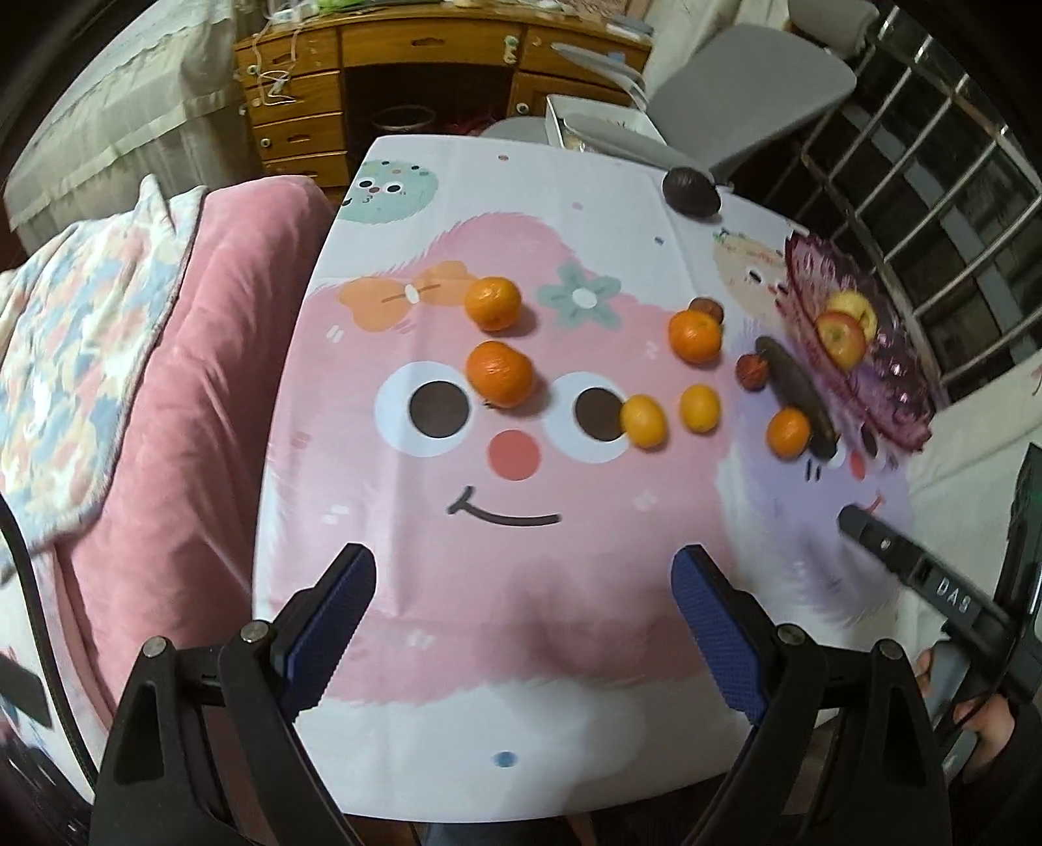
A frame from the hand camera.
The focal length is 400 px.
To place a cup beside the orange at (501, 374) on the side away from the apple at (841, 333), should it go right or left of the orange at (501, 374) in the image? left
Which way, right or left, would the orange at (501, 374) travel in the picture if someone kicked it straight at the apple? right
